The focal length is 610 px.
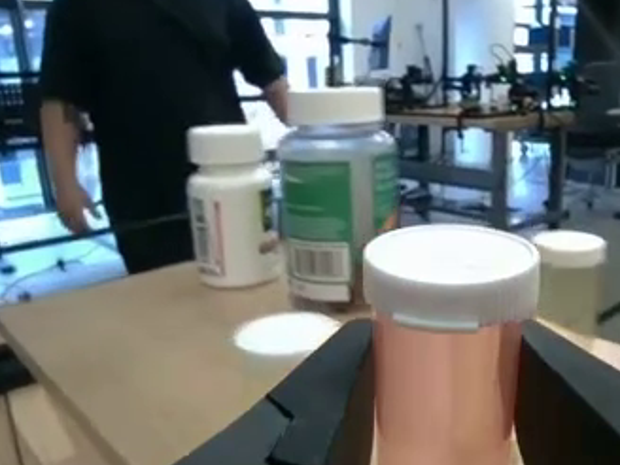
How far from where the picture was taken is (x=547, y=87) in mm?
3451

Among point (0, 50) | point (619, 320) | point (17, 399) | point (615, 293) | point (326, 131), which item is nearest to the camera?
point (326, 131)

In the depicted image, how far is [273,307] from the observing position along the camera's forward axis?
34.6cm

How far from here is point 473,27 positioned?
171.51 inches

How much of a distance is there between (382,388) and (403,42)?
5.010m

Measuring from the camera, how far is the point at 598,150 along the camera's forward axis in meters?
3.784

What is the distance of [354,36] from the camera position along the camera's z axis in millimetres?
4988

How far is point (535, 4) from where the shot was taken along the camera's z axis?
439.8 centimetres

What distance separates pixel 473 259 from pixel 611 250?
3780 mm

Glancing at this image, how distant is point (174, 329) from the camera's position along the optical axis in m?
0.326

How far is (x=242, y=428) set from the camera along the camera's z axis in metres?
0.068

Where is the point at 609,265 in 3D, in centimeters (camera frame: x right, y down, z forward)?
(165.1, 18.1, 316.5)

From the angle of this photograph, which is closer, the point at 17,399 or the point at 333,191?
the point at 333,191

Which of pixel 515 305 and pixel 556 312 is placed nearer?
pixel 515 305

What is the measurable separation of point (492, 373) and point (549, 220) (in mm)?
3818

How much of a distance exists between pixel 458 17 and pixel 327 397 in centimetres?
467.5

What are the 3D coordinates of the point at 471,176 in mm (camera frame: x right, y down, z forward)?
(911, -313, 3346)

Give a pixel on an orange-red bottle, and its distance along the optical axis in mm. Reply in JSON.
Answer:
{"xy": [447, 405], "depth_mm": 88}
